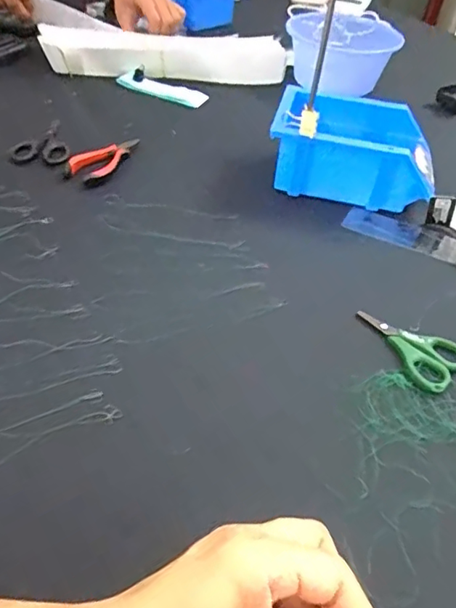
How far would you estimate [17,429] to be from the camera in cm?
36.8

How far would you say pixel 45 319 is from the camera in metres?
0.45

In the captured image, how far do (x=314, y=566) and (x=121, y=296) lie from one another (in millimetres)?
316

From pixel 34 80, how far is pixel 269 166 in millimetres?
387

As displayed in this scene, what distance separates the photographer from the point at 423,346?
45.3cm

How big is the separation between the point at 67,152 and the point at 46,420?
14.57 inches

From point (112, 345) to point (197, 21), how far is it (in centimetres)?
77.6

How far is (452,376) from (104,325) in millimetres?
291

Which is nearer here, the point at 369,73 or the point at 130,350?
the point at 130,350

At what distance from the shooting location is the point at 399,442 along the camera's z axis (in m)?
0.38

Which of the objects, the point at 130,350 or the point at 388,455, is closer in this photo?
the point at 388,455

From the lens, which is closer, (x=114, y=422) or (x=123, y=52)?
(x=114, y=422)

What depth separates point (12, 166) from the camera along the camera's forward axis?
0.60 meters

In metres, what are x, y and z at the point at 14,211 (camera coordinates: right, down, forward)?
(-0.221, -0.095, 0.546)

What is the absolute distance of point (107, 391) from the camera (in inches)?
15.70

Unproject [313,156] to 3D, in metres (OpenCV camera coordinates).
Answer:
(0.090, -0.157, 0.568)

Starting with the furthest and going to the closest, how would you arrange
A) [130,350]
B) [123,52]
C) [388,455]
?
[123,52], [130,350], [388,455]

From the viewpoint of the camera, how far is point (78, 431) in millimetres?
370

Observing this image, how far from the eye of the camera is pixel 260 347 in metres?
0.44

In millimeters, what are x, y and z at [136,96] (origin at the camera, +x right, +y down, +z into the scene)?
(-132, -300, 772)

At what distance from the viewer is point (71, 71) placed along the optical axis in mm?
787

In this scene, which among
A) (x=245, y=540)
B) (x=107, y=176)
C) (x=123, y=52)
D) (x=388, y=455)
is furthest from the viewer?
(x=123, y=52)

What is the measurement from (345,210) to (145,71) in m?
0.40
